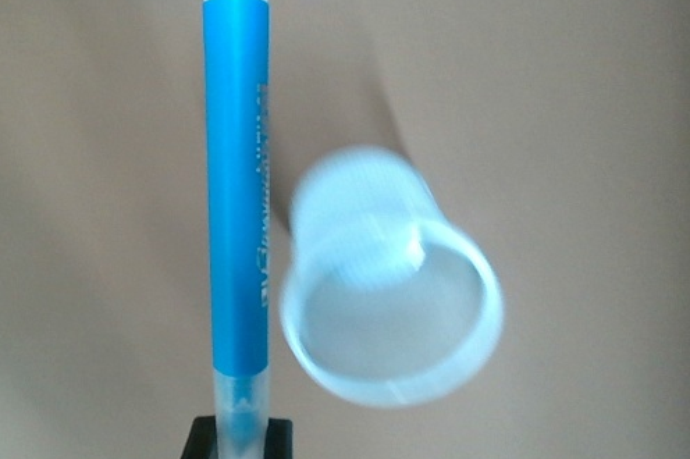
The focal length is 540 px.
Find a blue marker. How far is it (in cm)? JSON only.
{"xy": [237, 4], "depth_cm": 11.0}
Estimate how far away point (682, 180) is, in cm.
30.0
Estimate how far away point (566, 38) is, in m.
0.264
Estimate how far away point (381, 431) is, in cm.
39.8
